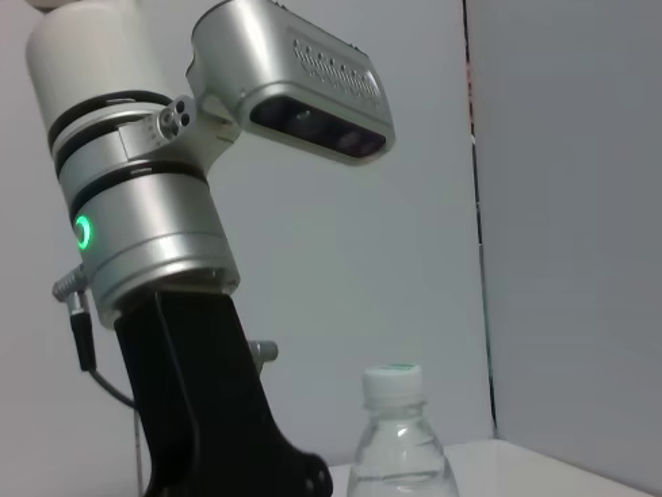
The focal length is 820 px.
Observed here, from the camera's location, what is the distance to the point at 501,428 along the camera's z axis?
3.163 feet

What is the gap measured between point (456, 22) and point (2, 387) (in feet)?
2.103

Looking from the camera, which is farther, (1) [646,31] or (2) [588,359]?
(2) [588,359]

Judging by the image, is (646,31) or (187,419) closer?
(187,419)

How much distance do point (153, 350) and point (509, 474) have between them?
0.599 metres

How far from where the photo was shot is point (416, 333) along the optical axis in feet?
3.117

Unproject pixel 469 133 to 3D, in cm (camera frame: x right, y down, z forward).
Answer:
(16.5, -13.8, 97.5)

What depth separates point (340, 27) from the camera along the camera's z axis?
3.050 feet

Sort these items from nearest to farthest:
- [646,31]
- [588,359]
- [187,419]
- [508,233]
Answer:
[187,419] → [646,31] → [588,359] → [508,233]

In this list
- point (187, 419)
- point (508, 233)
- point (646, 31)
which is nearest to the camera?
point (187, 419)

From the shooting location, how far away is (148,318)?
32.3 centimetres

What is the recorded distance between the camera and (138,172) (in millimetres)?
344

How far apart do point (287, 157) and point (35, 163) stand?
259mm

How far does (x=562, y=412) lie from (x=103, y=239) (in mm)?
639

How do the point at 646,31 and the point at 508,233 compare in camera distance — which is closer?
the point at 646,31

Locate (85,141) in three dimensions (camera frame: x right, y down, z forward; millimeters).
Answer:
(-104, -46, 351)

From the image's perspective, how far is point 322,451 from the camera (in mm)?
916

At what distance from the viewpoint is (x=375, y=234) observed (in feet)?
3.074

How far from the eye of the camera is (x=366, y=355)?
932mm

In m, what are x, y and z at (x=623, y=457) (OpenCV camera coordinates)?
(0.274, 0.195, 0.774)

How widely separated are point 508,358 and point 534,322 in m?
0.069

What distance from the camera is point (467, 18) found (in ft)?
3.202

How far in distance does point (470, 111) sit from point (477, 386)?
327 millimetres
